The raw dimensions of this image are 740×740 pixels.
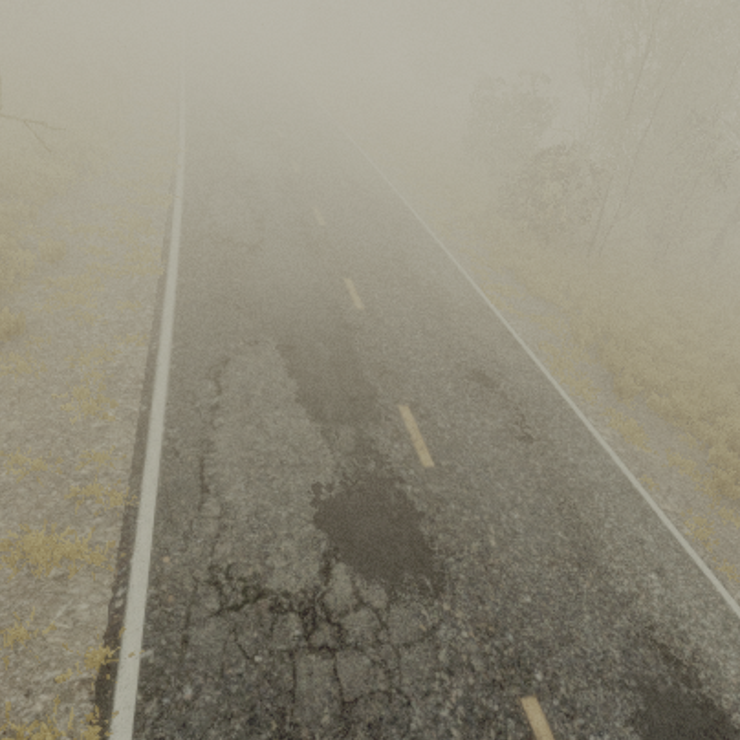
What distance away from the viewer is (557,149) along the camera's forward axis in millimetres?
19509

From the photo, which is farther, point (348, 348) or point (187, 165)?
point (187, 165)

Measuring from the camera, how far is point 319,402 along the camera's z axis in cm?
941

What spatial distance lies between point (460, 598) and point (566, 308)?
1084cm

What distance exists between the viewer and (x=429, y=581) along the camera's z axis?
22.0ft

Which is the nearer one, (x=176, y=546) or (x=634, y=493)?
(x=176, y=546)

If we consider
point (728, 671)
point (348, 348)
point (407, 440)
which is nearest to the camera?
point (728, 671)

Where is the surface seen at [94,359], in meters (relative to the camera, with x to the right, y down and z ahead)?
(-4.20, -0.13, 9.80)

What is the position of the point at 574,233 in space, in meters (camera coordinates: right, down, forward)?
(7.75, -5.11, 21.37)

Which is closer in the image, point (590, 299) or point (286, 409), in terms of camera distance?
point (286, 409)

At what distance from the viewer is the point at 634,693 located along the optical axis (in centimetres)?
582

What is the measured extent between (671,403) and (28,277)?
12704 millimetres

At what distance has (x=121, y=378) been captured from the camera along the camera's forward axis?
9479mm

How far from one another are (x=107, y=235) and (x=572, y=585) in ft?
39.7

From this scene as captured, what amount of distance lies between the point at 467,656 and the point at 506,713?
66 cm

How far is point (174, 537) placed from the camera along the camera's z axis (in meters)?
6.85

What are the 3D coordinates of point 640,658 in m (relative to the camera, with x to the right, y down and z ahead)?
(3.08, 3.29, 6.21)

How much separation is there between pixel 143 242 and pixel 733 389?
14.1 m

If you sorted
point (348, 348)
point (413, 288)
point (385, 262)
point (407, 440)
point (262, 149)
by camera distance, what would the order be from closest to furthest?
point (407, 440) → point (348, 348) → point (413, 288) → point (385, 262) → point (262, 149)

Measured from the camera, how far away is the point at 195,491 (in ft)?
24.5
